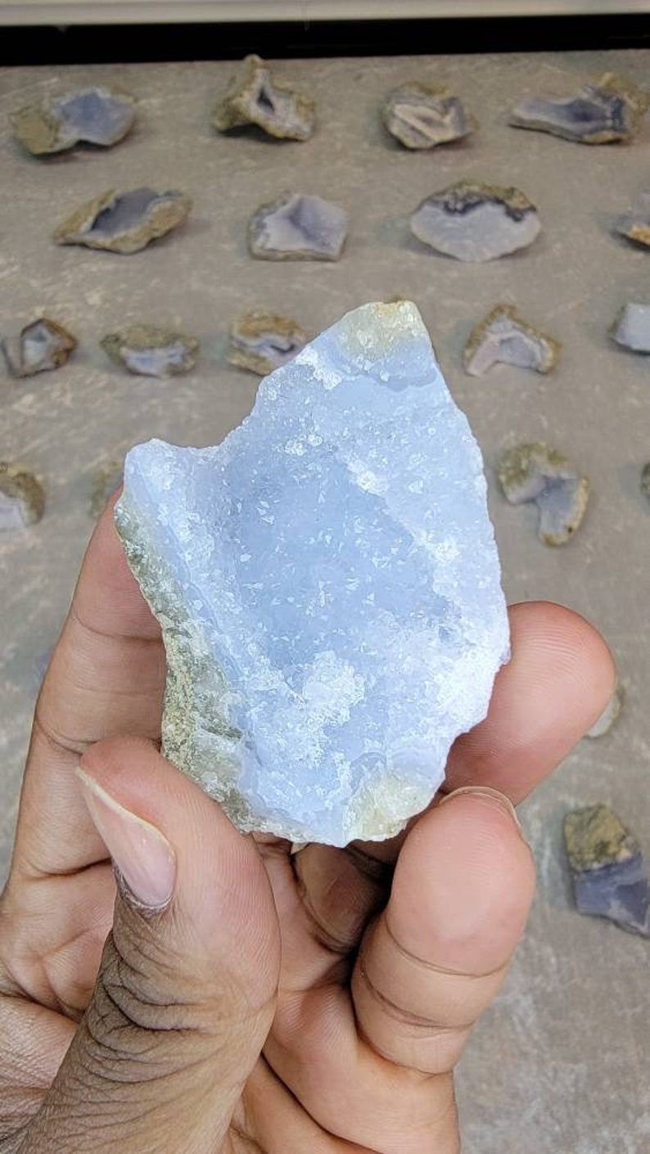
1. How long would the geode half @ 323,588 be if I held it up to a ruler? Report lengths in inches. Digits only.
2.5
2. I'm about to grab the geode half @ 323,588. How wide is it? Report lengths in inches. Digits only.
1.7
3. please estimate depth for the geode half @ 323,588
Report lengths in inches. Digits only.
8.7
